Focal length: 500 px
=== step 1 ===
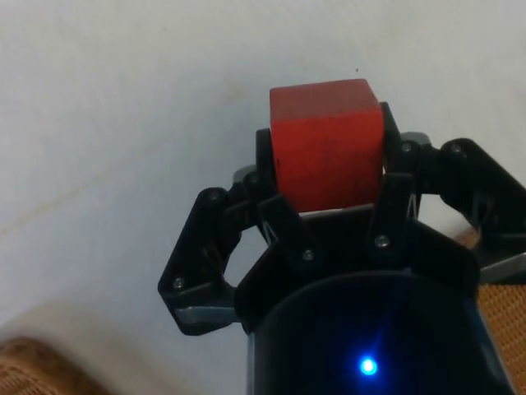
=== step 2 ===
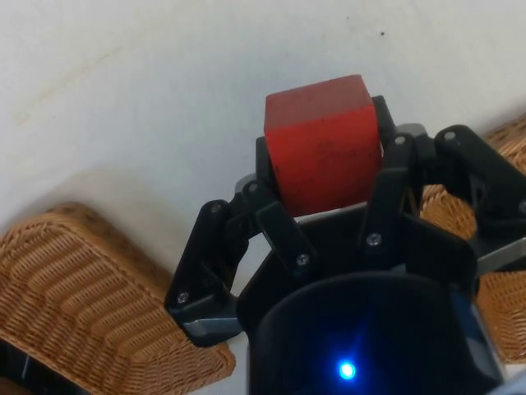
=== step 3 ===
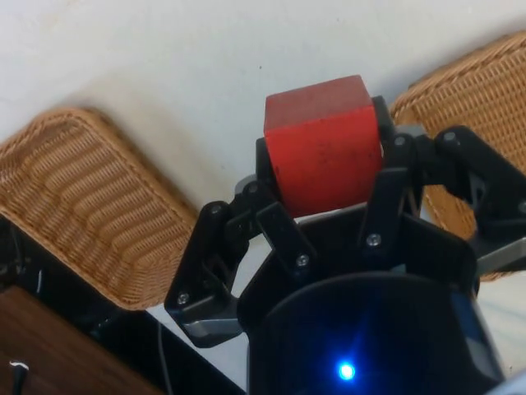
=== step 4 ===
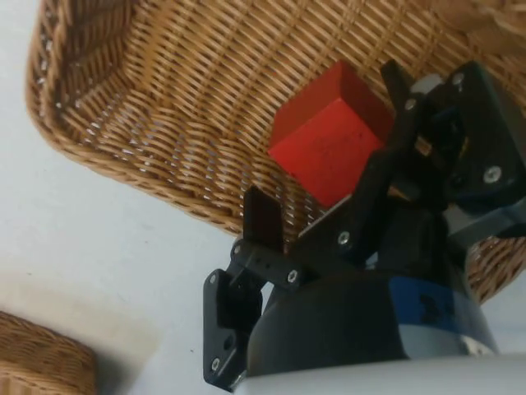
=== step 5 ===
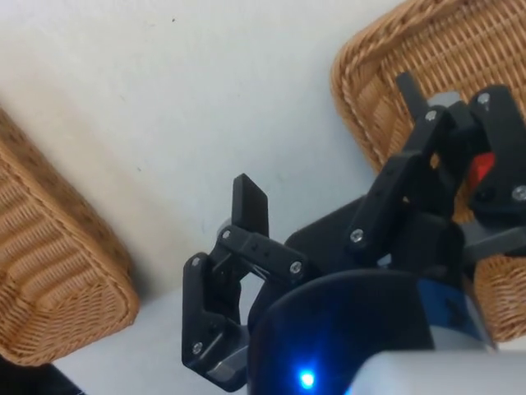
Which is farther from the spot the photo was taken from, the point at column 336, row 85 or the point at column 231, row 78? the point at column 231, row 78
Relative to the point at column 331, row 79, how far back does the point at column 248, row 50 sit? about 6.4 centimeters
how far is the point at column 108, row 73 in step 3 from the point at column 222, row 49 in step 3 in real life about 13.5 centimeters
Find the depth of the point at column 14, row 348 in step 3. about 100.9 centimeters
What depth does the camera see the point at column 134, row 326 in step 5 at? about 59.1 centimeters
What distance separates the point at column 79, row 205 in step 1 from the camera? about 44.0 centimeters
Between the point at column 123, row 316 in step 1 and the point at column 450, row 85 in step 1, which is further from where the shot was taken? the point at column 123, row 316 in step 1
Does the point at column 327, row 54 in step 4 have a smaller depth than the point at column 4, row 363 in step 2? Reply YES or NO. YES
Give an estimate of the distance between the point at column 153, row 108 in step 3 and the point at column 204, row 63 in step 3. about 8.7 centimeters
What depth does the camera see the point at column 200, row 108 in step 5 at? about 43.9 centimeters
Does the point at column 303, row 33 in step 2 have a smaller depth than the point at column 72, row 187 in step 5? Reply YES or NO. YES
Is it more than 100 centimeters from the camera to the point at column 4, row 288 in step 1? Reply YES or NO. NO
